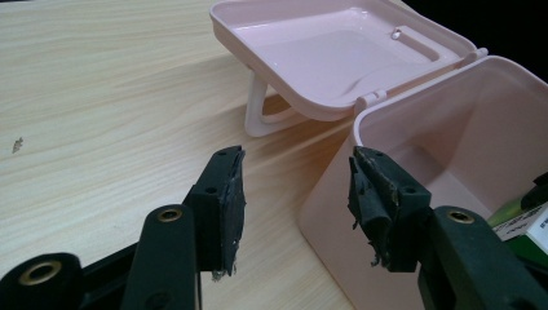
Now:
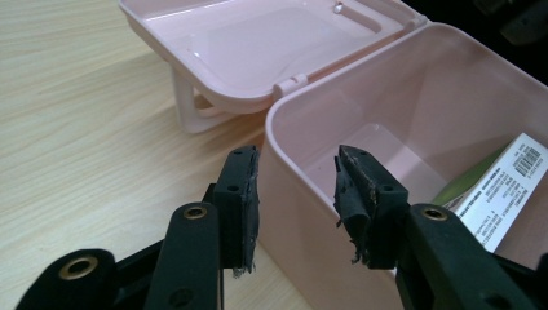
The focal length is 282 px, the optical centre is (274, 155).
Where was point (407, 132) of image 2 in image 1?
[451, 158]
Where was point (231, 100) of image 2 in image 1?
[317, 107]
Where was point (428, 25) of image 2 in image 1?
[488, 57]
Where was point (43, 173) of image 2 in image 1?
[117, 158]
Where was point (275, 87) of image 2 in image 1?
[359, 99]
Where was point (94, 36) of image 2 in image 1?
[164, 40]
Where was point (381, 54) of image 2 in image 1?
[446, 81]
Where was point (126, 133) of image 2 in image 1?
[190, 130]
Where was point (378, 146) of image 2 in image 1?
[420, 168]
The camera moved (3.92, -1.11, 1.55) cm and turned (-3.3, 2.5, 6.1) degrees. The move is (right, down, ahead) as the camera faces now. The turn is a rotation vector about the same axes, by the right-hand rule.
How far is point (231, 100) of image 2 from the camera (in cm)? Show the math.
In image 1: (317, 107)
Lens distortion: small
Without the rotation = (317, 107) rotated by (3.3, -2.5, -6.1) degrees = (299, 87)
Parallax in x = 299 − 231 = 68 px
Pixels from centre = 299 − 274 = 25 px
Depth = (focal length × move right − pixels from centre × move ahead) / parallax = (282 × 3.92 − 25 × 1.55) / 68 = (1105.44 − 38.75) / 68 = 1066.69 / 68 = 15.7 cm
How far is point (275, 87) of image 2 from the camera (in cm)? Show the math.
In image 1: (359, 99)
Lens distortion: small
Without the rotation = (359, 99) rotated by (3.3, -2.5, -6.1) degrees = (340, 75)
Parallax in x = 340 − 275 = 65 px
Pixels from centre = 340 − 274 = 66 px
Depth = (focal length × move right − pixels from centre × move ahead) / parallax = (282 × 3.92 − 66 × 1.55) / 65 = (1105.44 − 102.3) / 65 = 1003.14 / 65 = 15.4 cm
